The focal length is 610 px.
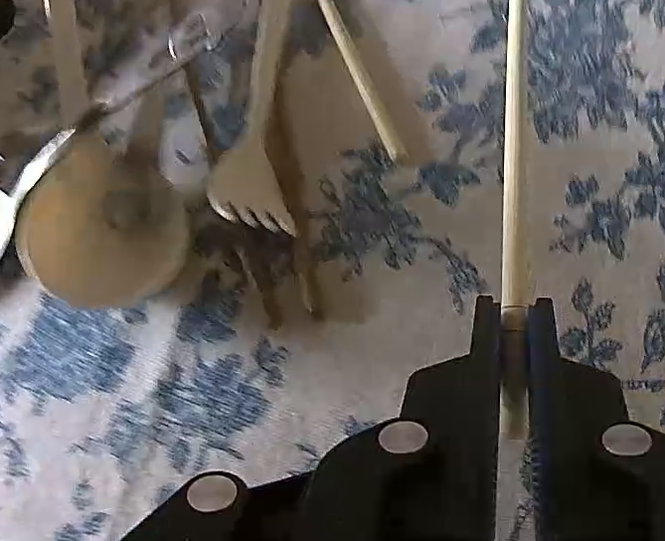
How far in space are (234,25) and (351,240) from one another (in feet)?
0.372

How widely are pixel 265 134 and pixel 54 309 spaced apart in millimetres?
96

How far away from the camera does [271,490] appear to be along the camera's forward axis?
0.085 m

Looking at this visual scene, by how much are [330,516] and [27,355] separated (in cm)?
15.6

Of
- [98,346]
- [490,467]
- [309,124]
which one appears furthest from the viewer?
[309,124]

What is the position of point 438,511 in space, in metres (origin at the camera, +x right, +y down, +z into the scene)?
(0.012, 0.032, 0.077)

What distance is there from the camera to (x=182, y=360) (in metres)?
0.179

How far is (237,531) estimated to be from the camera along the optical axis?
0.245 ft

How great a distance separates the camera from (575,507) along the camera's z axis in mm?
71

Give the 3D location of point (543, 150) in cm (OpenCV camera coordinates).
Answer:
(6.7, -3.8, 18.6)

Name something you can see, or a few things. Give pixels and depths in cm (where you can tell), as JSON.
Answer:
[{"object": "pale chopstick", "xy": [514, 92]}, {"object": "cream spoon", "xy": [104, 233], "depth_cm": 17.7}, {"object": "cream fork", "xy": [252, 144], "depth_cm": 20.2}]

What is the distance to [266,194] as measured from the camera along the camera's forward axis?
0.190 metres

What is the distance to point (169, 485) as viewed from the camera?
0.164 meters

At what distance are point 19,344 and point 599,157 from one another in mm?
206

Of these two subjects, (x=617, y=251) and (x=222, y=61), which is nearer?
(x=617, y=251)

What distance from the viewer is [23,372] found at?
187 millimetres

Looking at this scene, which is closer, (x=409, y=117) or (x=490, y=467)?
(x=490, y=467)

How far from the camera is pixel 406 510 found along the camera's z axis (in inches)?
3.04
